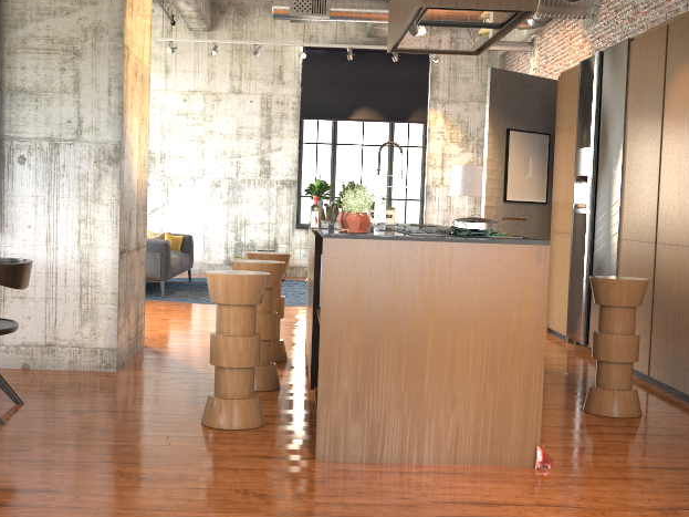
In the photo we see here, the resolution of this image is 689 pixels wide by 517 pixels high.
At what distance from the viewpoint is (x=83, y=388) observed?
23.6 ft

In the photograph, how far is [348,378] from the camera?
17.7 ft

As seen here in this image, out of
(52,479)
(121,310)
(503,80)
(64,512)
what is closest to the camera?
(64,512)

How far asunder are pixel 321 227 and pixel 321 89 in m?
12.7

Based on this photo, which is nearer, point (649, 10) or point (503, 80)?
point (649, 10)

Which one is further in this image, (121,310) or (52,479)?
(121,310)

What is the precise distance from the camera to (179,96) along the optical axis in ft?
61.9

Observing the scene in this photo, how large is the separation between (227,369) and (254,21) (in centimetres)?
1381

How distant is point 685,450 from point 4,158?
5.48 metres

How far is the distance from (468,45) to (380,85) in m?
12.5

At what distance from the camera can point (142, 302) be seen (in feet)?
30.2

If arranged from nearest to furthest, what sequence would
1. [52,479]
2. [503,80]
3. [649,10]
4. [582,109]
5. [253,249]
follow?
[52,479] < [582,109] < [649,10] < [503,80] < [253,249]

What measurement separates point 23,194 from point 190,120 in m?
11.3

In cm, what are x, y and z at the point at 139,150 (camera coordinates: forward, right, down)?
(879, -185, -98)

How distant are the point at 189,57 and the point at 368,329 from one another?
14431 mm

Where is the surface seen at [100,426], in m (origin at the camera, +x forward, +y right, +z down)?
(6.01, -1.51, 1.04)

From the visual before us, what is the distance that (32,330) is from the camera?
7.89 meters

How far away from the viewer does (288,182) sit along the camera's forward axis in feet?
62.5

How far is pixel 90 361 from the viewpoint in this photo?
7924 mm

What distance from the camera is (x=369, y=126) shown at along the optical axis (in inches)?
755

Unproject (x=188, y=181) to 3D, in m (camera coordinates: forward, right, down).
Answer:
(18.95, -3.03, -1.50)

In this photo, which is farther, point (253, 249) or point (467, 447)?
point (253, 249)

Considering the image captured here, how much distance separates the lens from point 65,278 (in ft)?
25.8
